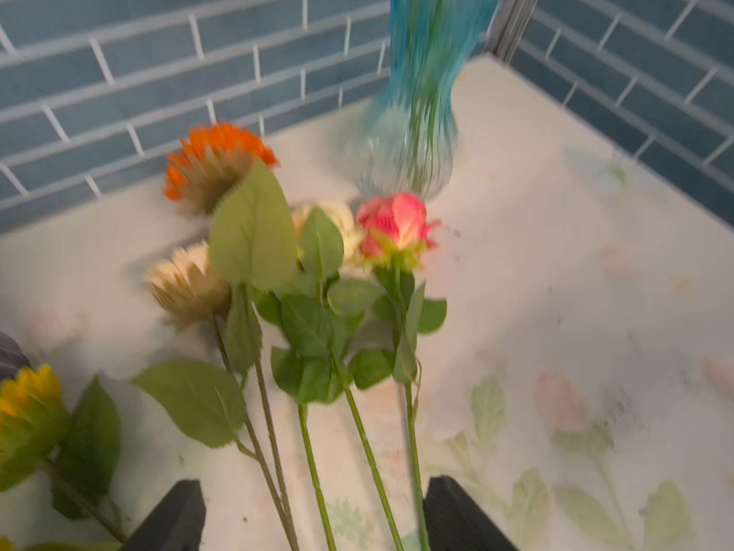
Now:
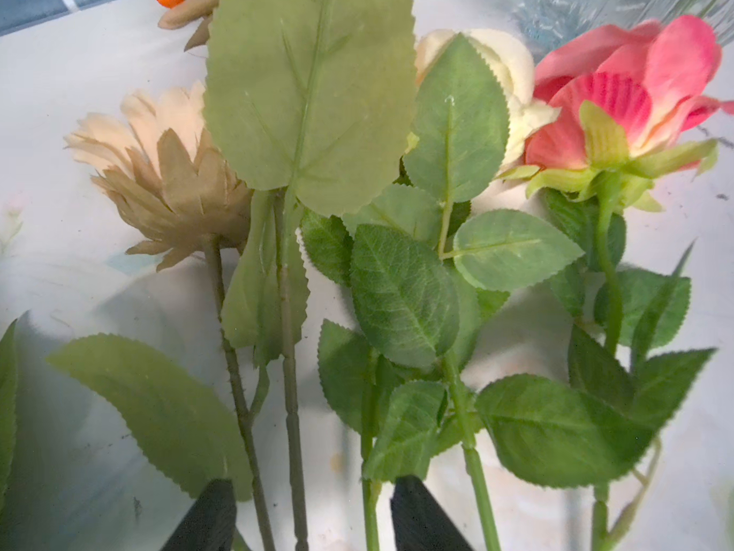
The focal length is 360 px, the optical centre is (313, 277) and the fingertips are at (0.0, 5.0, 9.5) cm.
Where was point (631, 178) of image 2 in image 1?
[405, 257]
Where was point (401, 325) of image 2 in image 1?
[308, 337]
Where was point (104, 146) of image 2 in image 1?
[163, 274]
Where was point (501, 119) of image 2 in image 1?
[339, 240]
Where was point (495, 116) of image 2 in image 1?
[337, 238]
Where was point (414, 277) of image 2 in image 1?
[312, 315]
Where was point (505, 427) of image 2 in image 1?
[359, 374]
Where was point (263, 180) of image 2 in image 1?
[235, 279]
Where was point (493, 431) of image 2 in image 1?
[355, 378]
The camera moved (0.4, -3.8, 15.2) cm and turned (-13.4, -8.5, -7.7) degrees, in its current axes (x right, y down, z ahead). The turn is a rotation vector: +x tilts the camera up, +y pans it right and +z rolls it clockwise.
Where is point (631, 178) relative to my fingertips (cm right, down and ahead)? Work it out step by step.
Match in image 1: (405, 257)
Lens distortion: small
Corrected for the turn = (405, 257) rotated by (13.4, 8.5, 7.7) degrees = (478, 184)
Disparity in x = 478 - 631 = -153 px
Pixels from centre = 478 - 313 = 165 px
Depth = (focal length * move right - pixels from centre * move ahead) / disparity = (360 * 0.4 - 165 * 15.2) / (-153) = (144 - 2508) / (-153) = -2364 / (-153) = 15.5 cm
Right of the camera ~ 13.7 cm
Down from the camera ~ -4.0 cm
From the fingertips = (right, down, depth) - fingertips = (13.7, -4.0, 15.5) - (0.0, 5.0, 9.5) = (13.7, -9.0, 6.0) cm
Would closing now pinch that exact spot? no
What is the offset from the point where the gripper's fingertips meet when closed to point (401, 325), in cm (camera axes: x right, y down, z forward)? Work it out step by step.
Match in image 1: (308, 337)
Lens distortion: small
Corrected for the turn = (308, 337) rotated by (13.4, 8.5, 7.7) degrees = (359, 255)
Disparity in y = 255 - 325 = -70 px
Pixels from centre = 255 - 277 = -22 px
Depth = (focal length * move down - pixels from centre * move ahead) / disparity = (360 * (-3.8) - (-22) * 15.2) / (-70) = (-1368 - (-334.4)) / (-70) = -1033.6 / (-70) = 14.8 cm
Right of the camera ~ 3.6 cm
Down from the camera ~ 1.8 cm
From the fingertips = (right, down, depth) - fingertips = (3.6, 1.8, 14.8) - (0.0, 5.0, 9.5) = (3.6, -3.2, 5.3) cm
Would closing now pinch that exact spot? no
